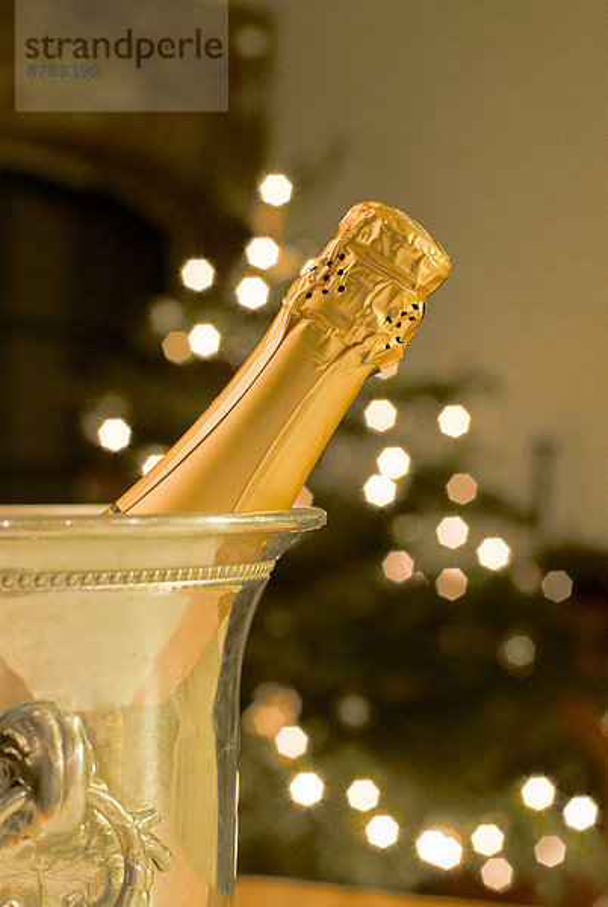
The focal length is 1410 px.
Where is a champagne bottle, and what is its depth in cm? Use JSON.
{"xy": [303, 371], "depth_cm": 48.5}
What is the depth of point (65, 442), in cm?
71.6
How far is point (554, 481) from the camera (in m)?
0.671
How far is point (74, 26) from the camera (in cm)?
71.3
